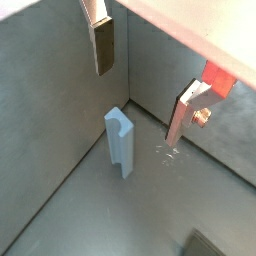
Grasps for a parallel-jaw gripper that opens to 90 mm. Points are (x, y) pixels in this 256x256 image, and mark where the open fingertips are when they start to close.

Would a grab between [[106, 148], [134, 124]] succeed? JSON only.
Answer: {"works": true}

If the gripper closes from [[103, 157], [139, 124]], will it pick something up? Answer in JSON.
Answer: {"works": true}

